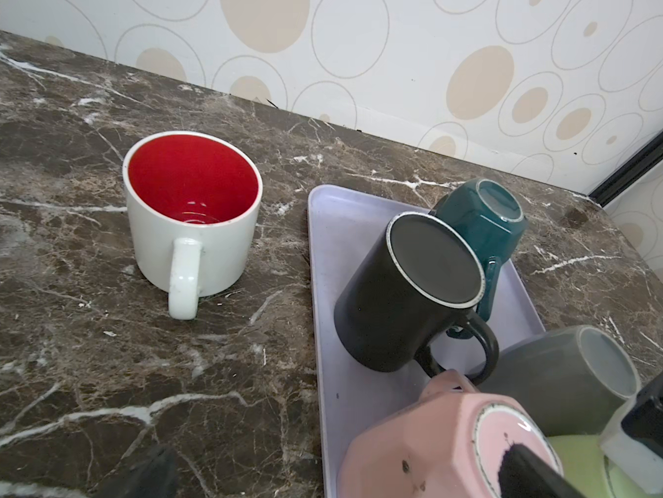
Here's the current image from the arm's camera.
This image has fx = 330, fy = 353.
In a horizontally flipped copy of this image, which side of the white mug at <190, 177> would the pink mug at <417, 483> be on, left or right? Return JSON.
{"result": "left"}

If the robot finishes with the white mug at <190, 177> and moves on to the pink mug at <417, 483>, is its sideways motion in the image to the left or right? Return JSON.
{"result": "right"}

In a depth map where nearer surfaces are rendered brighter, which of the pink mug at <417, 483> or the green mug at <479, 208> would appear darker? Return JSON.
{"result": "the green mug"}

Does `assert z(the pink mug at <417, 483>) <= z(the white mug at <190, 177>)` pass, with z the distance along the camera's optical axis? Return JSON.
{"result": "yes"}

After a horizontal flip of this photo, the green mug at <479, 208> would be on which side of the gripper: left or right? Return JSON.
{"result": "left"}

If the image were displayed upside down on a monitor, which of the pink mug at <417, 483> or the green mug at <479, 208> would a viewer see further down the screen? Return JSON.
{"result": "the green mug"}

